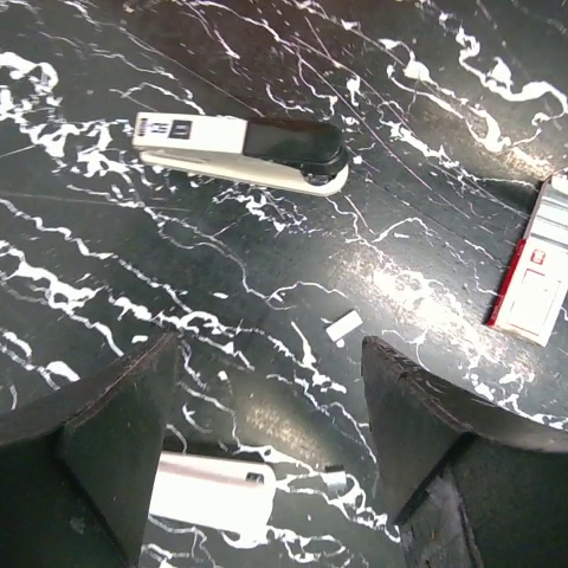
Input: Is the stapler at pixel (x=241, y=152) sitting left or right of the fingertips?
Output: left
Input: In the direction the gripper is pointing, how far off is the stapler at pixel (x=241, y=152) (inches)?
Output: 6.9 in
